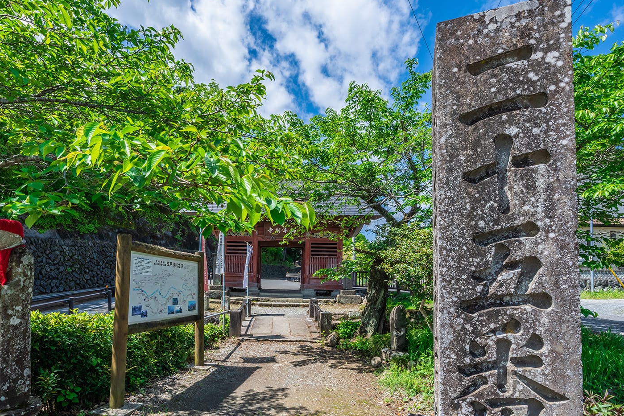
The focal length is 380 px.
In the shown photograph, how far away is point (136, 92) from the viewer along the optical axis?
4.83m

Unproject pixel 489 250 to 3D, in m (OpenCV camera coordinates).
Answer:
(1.04, 0.25, 2.34)

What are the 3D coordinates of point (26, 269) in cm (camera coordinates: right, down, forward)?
(-256, 55, 327)

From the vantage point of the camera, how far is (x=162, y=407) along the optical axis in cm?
477

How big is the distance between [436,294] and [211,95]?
6.87 m

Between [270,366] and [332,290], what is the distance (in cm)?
1055

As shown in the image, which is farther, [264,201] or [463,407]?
[463,407]

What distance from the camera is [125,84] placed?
15.2 feet

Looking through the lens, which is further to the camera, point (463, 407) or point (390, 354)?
point (390, 354)

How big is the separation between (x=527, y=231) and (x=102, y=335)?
5035 millimetres

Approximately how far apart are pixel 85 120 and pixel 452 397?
491 cm

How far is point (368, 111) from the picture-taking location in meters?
8.32

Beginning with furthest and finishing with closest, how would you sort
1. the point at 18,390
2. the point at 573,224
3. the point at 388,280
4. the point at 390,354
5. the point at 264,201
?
the point at 388,280 → the point at 390,354 → the point at 18,390 → the point at 573,224 → the point at 264,201

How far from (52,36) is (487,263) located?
16.7 ft

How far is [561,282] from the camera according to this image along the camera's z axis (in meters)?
2.25

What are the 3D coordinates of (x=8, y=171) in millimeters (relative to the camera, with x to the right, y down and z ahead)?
(-8623, -1024, 10297)

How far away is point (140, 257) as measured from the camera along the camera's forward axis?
5103 millimetres

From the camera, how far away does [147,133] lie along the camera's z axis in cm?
441

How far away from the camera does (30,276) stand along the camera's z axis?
3.32 metres

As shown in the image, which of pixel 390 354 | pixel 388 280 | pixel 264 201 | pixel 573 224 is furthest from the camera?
pixel 388 280

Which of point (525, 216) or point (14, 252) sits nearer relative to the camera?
point (525, 216)

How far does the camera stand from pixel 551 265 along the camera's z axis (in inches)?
89.1

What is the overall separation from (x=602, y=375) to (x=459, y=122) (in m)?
5.38
